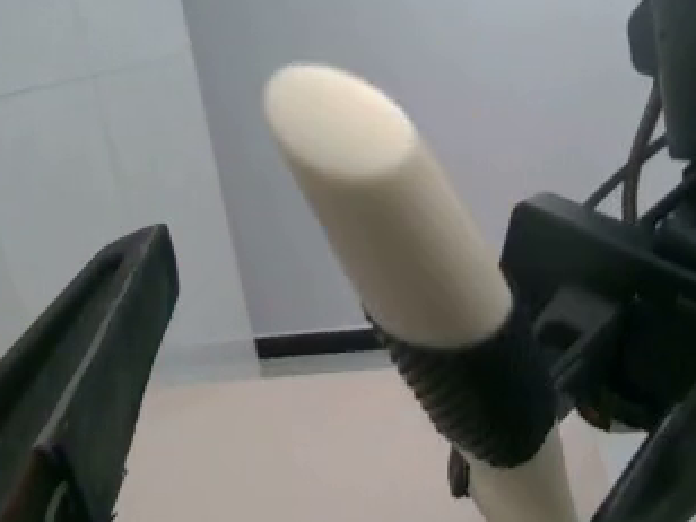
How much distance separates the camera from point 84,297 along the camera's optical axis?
10.6 centimetres

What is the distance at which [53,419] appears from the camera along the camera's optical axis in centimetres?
8.6

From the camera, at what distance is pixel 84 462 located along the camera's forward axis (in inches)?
3.53

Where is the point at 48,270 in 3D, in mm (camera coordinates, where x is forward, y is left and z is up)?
(868, 343, -11)

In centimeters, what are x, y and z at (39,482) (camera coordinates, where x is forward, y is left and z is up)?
(8.1, 3.3, -2.4)

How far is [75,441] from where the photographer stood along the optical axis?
0.088 m

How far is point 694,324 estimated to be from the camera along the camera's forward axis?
0.182 m

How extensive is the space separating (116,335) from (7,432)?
21mm

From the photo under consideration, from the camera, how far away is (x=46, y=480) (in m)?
0.083

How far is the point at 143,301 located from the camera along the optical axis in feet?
0.374

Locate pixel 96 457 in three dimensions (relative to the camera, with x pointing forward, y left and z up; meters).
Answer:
(0.093, 0.031, -0.024)

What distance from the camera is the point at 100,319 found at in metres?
0.102

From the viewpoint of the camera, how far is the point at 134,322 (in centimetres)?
10.9
